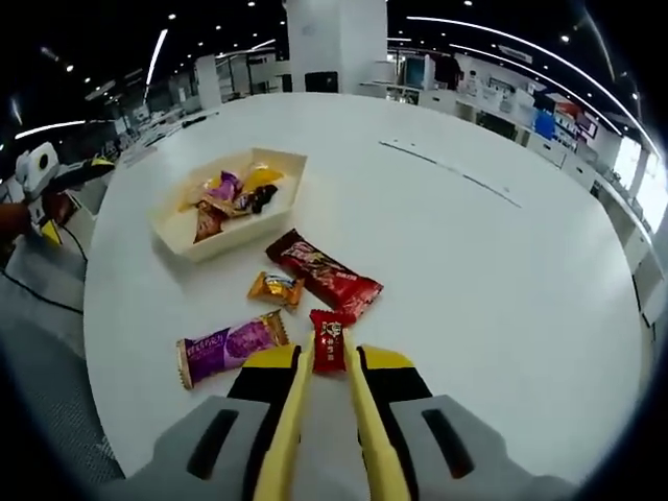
front-most of the point at (354,142), the point at (196,287): The point at (196,287).
the point at (358,125) depth: 48.4 centimetres.
farther item, the point at (374,169) vs the point at (174,267): The point at (374,169).
depth order the point at (260,288) vs the point at (470,111) - farther: The point at (470,111).
the point at (358,125) → the point at (260,288) length: 48.5 centimetres.
the point at (354,142) to the point at (196,287) straight line: 36.9 centimetres.
measured distance the point at (470,111) to the point at (174,267): 298.4 centimetres.
